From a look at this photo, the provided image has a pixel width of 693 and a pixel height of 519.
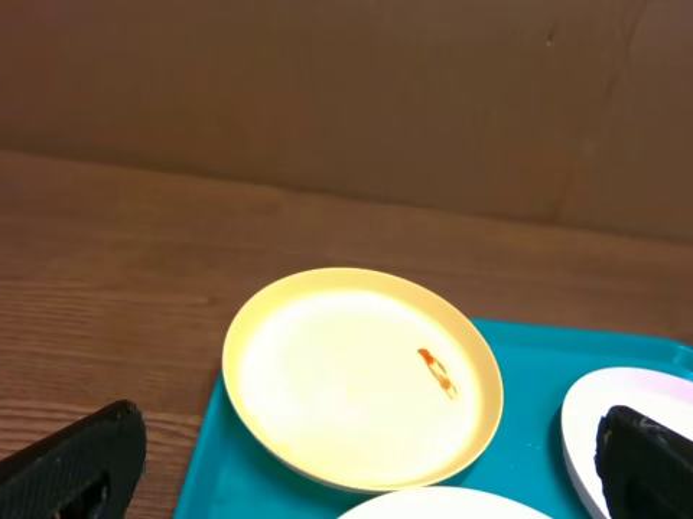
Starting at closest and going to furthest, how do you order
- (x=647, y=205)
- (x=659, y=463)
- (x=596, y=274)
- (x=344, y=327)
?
(x=659, y=463) → (x=344, y=327) → (x=596, y=274) → (x=647, y=205)

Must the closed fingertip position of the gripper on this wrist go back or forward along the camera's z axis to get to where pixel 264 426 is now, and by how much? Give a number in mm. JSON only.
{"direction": "forward", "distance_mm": 184}

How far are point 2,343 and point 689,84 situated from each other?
2.401 ft

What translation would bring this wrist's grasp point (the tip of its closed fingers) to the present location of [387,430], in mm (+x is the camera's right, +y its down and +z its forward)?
(22, 73, 197)

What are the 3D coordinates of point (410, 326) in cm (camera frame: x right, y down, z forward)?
(5.1, 5.2, 36.4)

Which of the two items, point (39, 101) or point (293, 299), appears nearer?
point (293, 299)

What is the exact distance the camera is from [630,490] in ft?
0.27

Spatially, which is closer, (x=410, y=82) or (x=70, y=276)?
(x=70, y=276)

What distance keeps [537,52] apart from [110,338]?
1.698ft

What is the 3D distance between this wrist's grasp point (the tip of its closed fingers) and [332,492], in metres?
0.18

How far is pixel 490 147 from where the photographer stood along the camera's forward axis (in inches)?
22.92

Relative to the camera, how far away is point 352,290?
0.38 meters

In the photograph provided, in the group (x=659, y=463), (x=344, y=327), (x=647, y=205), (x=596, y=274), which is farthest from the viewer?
(x=647, y=205)

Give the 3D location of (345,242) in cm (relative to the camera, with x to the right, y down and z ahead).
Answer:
(0.0, -1.8, 50.4)

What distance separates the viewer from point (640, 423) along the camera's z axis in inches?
3.16

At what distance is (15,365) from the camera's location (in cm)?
30.6

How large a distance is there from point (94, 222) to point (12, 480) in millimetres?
460

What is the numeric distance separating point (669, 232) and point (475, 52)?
39.6cm

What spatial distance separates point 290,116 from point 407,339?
0.33m

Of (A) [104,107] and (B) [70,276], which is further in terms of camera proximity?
(A) [104,107]

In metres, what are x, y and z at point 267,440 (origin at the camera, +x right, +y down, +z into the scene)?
(-0.044, 0.103, 0.269)

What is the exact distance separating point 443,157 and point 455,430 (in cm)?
38.2

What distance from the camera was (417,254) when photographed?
0.50 meters

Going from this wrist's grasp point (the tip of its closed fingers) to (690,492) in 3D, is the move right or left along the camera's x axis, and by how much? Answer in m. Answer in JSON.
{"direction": "right", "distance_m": 0.047}

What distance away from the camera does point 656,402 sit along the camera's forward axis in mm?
338

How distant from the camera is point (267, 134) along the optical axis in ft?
1.90

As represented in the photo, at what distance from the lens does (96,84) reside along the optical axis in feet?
1.82
